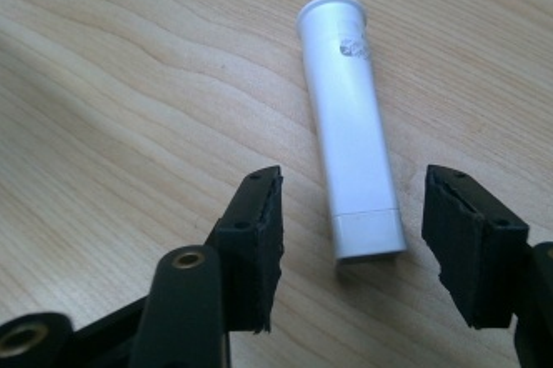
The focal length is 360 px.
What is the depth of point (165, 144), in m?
0.131
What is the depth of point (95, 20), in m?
0.153
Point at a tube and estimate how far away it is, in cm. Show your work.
Pixel: (350, 127)
Edges: (317, 131), (380, 121)
Apparent span = sqrt((380 - 317)^2 + (131 - 121)^2) = 64 px
Actual span: about 1.9 cm
Depth = focal length * actual span / apparent span = 360 * 1.9 / 64 = 10.7 cm
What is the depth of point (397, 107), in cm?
13.8
